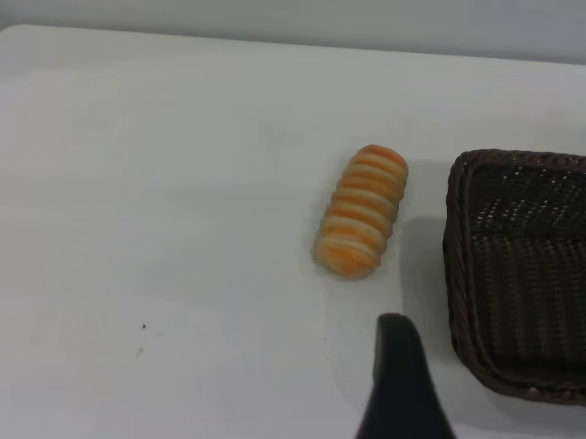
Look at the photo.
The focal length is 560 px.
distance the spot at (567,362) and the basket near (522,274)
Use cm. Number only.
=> 8.7
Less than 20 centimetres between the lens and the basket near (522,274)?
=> Nope
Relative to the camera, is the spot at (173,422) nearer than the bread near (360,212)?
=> Yep
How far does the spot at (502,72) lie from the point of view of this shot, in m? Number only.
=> 0.695
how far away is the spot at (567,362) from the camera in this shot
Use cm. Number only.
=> 48.2
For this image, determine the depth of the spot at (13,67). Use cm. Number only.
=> 61.8
